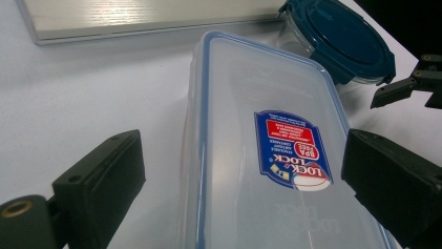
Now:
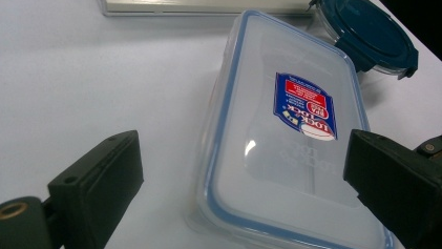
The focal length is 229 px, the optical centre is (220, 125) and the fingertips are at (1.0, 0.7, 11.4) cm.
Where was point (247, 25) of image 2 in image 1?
[210, 53]
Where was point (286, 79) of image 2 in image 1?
[266, 119]
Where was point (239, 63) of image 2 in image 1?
[210, 107]
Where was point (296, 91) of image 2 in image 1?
[280, 133]
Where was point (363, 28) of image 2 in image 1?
[337, 36]
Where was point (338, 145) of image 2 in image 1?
[335, 190]
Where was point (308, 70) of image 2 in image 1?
[287, 99]
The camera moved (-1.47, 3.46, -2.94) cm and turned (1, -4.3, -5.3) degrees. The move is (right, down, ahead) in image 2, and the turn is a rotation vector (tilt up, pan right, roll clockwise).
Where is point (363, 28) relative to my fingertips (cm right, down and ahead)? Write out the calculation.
Same point in image 1: (337, 36)
Lens distortion: small
With the camera's turn undone = (337, 36) rotated by (-1, 4.3, 5.3) degrees = (367, 49)
Shift in y = 49 - 28 = 21 px
Pixels from centre = 49 - 125 = -76 px
Depth = (focal length * move down - pixels from centre * move ahead) / shift = (229 * 3.46 - (-76) * (-2.94)) / 21 = (792.34 - 223.44) / 21 = 568.9 / 21 = 27.1 cm
Right of the camera ~ 17.1 cm
Down from the camera ~ -11.6 cm
From the fingertips = (right, down, depth) - fingertips = (17.1, -11.6, 27.1) - (1.0, 0.7, 11.4) = (16.1, -12.3, 15.7) cm
Between the fingers? no
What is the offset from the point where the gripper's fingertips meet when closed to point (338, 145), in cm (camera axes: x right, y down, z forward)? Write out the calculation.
Same point in image 1: (335, 190)
Lens distortion: small
With the camera's turn undone = (335, 190) rotated by (-1, 4.3, 5.3) degrees = (351, 209)
Shift in y = 209 - 145 = 64 px
Pixels from centre = 209 - 125 = 84 px
Depth = (focal length * move down - pixels from centre * move ahead) / shift = (229 * 3.46 - 84 * (-2.94)) / 64 = (792.34 - (-246.96)) / 64 = 1039.3 / 64 = 16.2 cm
Right of the camera = (x - centre x) * depth / focal length = (338 - 220) * 16.2 / 229 = 8.3 cm
Down from the camera = (y - centre y) * depth / focal length = (145 - 125) * 16.2 / 229 = 1.4 cm
From the fingertips = (right, down, depth) - fingertips = (8.3, 1.4, 16.2) - (1.0, 0.7, 11.4) = (7.3, 0.7, 4.8) cm
Between the fingers? no
